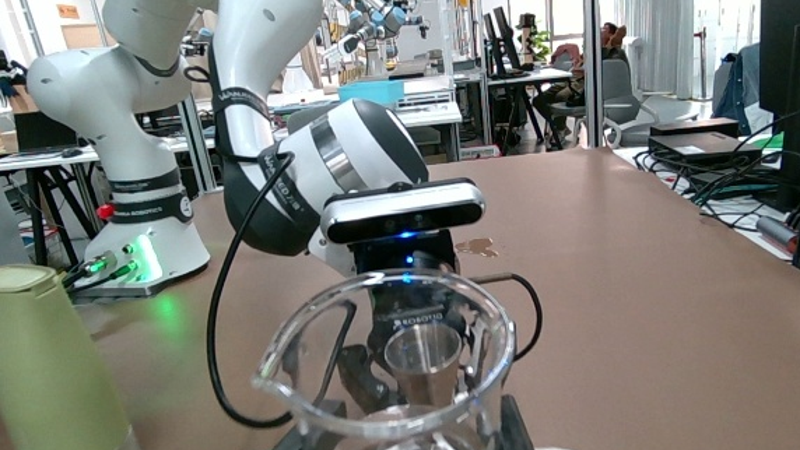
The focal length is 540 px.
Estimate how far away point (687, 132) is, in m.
1.499
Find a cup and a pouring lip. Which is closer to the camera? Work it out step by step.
Cup: at (399, 350), depth ≈ 14.7 cm
Pouring lip: at (309, 415), depth ≈ 11.3 cm
Compare the depths: 11.3 < 14.7
Answer: pouring lip
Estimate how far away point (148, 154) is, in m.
0.876
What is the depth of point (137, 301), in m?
0.892
